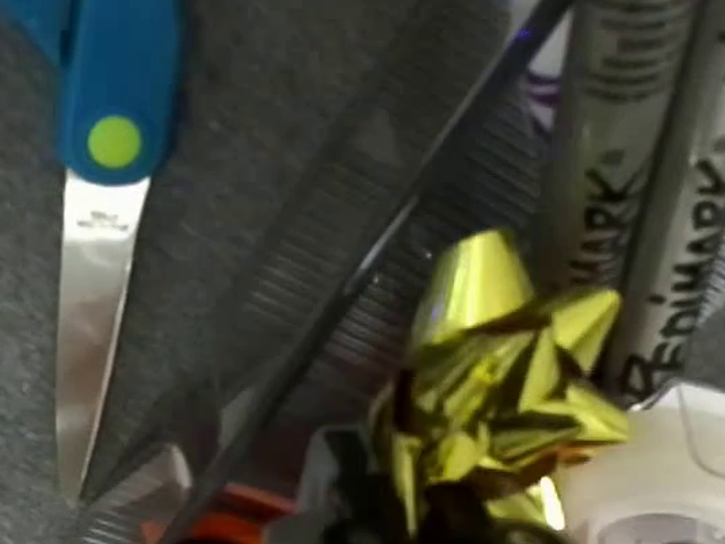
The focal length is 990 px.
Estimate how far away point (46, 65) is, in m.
0.188
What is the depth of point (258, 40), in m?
0.193
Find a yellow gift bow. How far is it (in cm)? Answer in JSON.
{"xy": [489, 413], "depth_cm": 15.2}
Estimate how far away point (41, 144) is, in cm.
19.7
